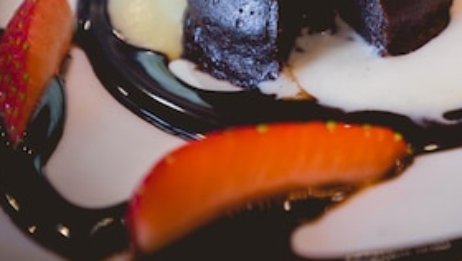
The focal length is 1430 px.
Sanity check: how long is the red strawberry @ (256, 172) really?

4.3 centimeters

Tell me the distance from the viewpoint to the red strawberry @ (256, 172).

21.7 centimeters

